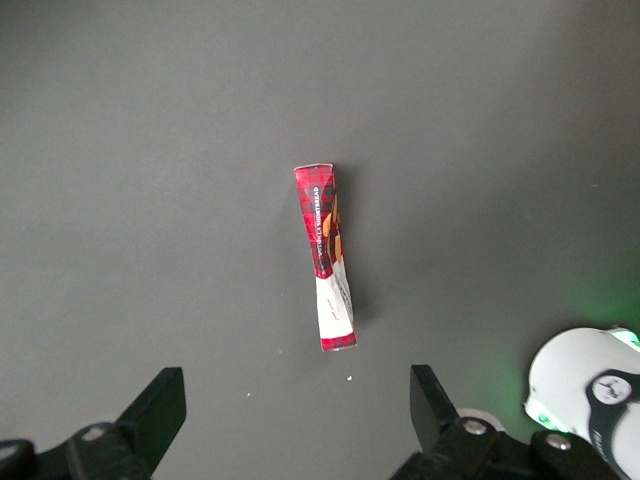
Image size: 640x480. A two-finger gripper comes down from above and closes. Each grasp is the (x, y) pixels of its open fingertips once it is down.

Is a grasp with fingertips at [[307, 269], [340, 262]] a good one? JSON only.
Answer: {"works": true}

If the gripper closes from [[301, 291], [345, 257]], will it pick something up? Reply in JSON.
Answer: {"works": true}

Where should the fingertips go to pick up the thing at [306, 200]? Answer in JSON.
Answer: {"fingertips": [[305, 262], [340, 257]]}

